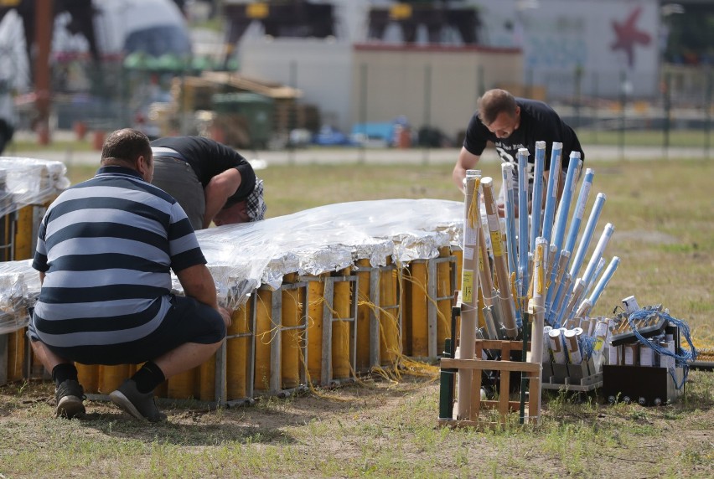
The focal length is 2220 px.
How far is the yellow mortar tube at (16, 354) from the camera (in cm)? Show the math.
Opposite edges: (16, 331), (16, 381)
Real size ≈ 29.9 cm
Size in the image = 381 - 331 = 50 px
Depth = focal length · real size / size in the image = 2220 · 29.9 / 50 = 1327.6 cm
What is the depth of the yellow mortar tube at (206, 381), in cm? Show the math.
Opposite edges: (209, 358), (209, 401)
Real size ≈ 24.0 cm
Size in the image = 401 - 358 = 43 px
Depth = focal length · real size / size in the image = 2220 · 24.0 / 43 = 1239.1 cm
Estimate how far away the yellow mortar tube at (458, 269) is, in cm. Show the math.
Opposite edges: (456, 248), (456, 290)
Real size ≈ 29.7 cm
Size in the image = 290 - 248 = 42 px
Depth = focal length · real size / size in the image = 2220 · 29.7 / 42 = 1569.9 cm
